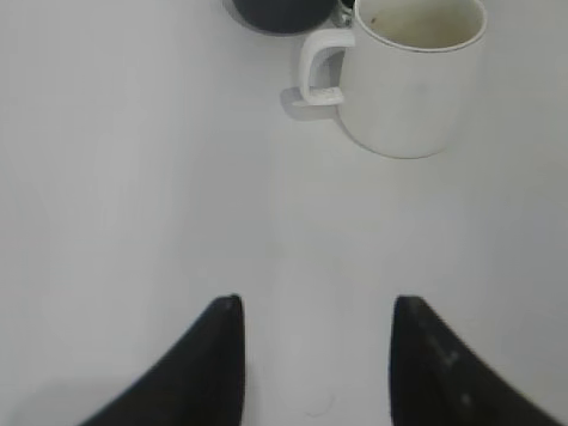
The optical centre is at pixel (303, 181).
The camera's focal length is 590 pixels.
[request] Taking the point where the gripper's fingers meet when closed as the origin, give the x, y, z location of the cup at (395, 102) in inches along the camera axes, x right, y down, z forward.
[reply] 2.1, -3.2, 9.5
